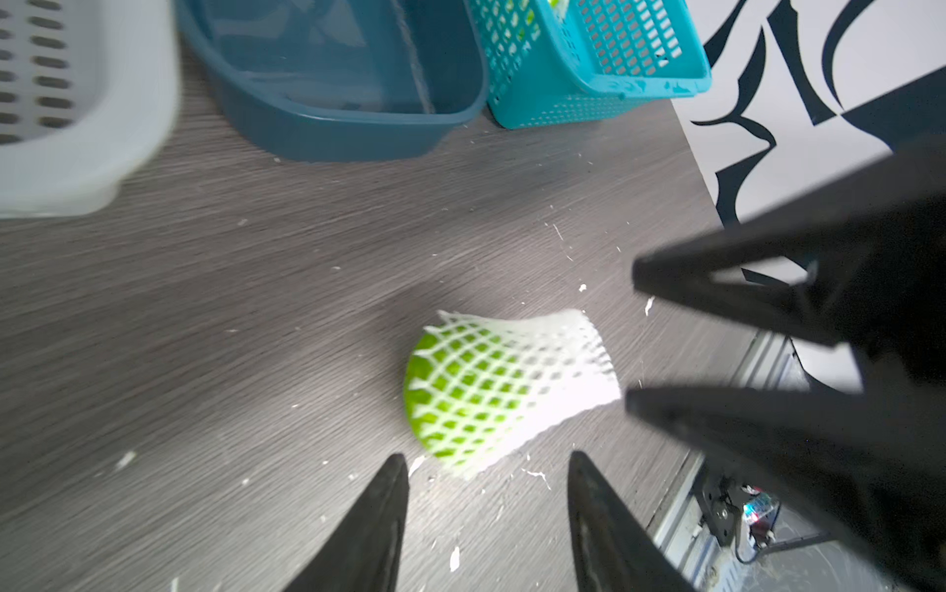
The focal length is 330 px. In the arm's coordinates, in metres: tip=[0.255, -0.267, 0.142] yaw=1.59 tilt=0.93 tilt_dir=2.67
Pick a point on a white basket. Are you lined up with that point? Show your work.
White basket: pixel (90, 79)
Spot straight below the gripper: (368, 435)
Error right in the image ~ -0.107 m
Error up in the image ~ 0.092 m
Image right, in the arm's axes = (cos(yaw), sin(yaw)) = (cos(1.59), sin(1.59)) = (-0.019, 1.000)
Image up, in the arm's axes = (-sin(yaw), cos(yaw)) = (-1.000, -0.019)
Move = error right * image right + error up * image up = -0.107 * (-0.019, 1.000) + 0.092 * (-1.000, -0.019) = (-0.090, -0.109) m
New position = tip + move = (0.255, -0.267) + (-0.090, -0.109) = (0.165, -0.376) m
Length of the move = sqrt((-0.090)**2 + (-0.109)**2) = 0.141 m
Lined up (within 0.02 m)? 0.141 >= 0.02, so no
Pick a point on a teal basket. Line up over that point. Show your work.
Teal basket: pixel (579, 68)
Spot straight below the gripper: (368, 435)
Error right in the image ~ 0.084 m
Error up in the image ~ 0.207 m
Image right, in the arm's axes = (cos(yaw), sin(yaw)) = (cos(1.59), sin(1.59)) = (-0.019, 1.000)
Image up, in the arm's axes = (-sin(yaw), cos(yaw)) = (-1.000, -0.019)
Move = error right * image right + error up * image up = 0.084 * (-0.019, 1.000) + 0.207 * (-1.000, -0.019) = (-0.209, 0.080) m
New position = tip + move = (0.255, -0.267) + (-0.209, 0.080) = (0.046, -0.187) m
Length of the move = sqrt((-0.209)**2 + 0.080**2) = 0.224 m
Already lined up (within 0.02 m)? 0.224 >= 0.02, so no
